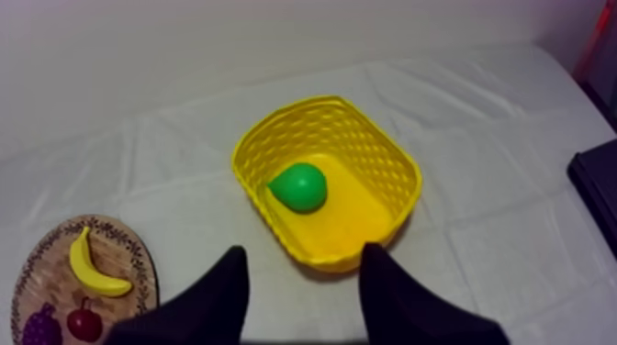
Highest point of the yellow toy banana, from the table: 33 mm
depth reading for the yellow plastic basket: 491 mm
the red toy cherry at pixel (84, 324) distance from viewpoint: 374 mm
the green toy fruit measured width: 66 mm
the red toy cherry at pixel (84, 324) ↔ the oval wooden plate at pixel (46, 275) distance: 154 mm
